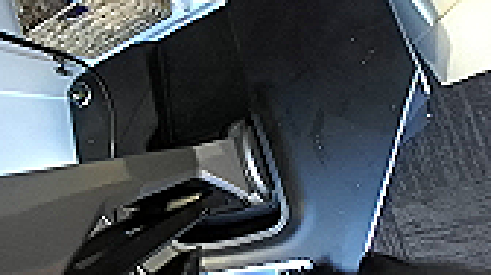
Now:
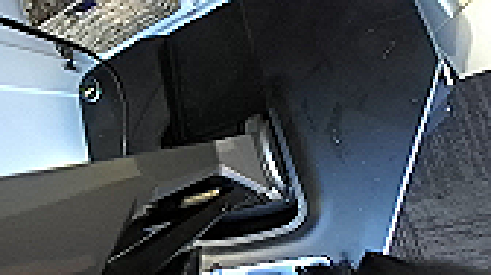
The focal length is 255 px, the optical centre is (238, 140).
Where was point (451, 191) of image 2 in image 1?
[436, 196]
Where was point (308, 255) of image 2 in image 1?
[291, 258]
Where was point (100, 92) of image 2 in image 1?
[90, 95]
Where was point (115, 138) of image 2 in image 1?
[104, 141]
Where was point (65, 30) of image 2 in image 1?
[56, 36]
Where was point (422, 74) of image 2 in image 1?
[400, 82]
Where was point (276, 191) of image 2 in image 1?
[258, 195]
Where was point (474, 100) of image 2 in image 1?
[457, 107]
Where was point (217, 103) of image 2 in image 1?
[205, 109]
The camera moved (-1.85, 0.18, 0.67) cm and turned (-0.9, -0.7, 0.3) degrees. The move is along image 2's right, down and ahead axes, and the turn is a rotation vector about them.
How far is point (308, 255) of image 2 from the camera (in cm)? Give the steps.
Match in image 1: (291, 258)
Lens distortion: small
Corrected for the turn = (291, 258) rotated by (0.9, 0.7, -0.3) degrees = (294, 253)
Parallax in x = 294 - 308 = -14 px
Pixels from centre = 294 - 238 = 56 px
Depth = (focal length * move right - pixels from centre * move ahead) / parallax = (255 * (-1.85) - 56 * 0.67) / (-14) = (-471.75 - 37.52) / (-14) = -509.27 / (-14) = 36.4 cm
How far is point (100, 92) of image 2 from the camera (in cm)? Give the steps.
Match in image 1: (90, 95)
Lens distortion: small
Corrected for the turn = (90, 95) rotated by (0.9, 0.7, -0.3) degrees = (93, 92)
Parallax in x = 93 - 100 = -7 px, too small to triangulate
Estimated depth ~ 54.2 cm
